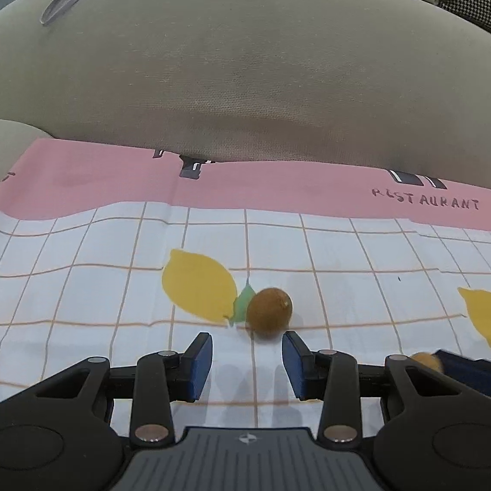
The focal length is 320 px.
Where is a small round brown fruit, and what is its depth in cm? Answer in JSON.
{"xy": [270, 309], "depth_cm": 18.2}
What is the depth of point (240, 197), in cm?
28.4
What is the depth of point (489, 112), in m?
0.34
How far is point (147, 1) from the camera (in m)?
0.28
